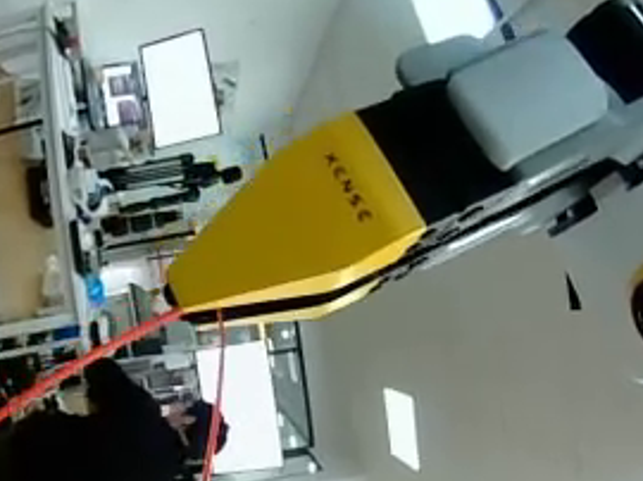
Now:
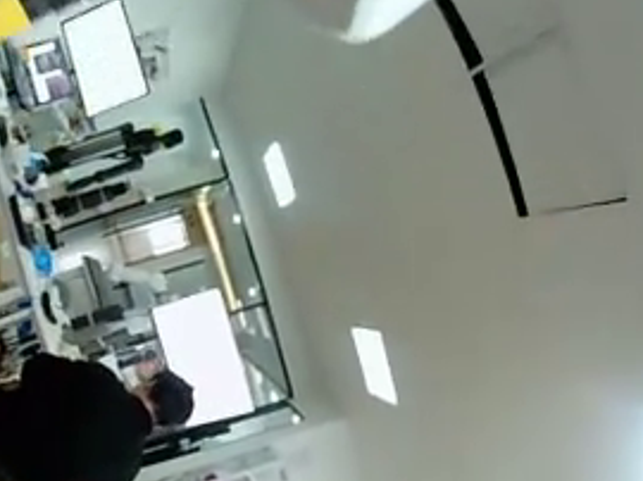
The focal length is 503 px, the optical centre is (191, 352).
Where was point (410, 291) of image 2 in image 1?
[449, 363]
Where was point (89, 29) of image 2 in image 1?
[167, 57]
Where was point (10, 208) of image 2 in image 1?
[69, 232]
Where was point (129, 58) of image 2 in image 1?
[206, 94]
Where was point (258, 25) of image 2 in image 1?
[329, 72]
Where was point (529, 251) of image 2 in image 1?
[575, 344]
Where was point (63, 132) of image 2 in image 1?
[121, 151]
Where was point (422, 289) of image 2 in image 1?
[462, 363]
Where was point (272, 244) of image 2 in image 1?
hidden
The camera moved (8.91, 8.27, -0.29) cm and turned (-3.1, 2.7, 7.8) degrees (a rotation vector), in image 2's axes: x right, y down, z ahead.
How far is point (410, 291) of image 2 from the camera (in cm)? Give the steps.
Match in image 1: (449, 363)
Lens distortion: too large to triangulate
Estimated depth ≈ 282.8 cm
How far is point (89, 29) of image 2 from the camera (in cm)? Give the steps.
Match in image 1: (167, 57)
Lens distortion: too large to triangulate
Estimated depth ≈ 218.1 cm
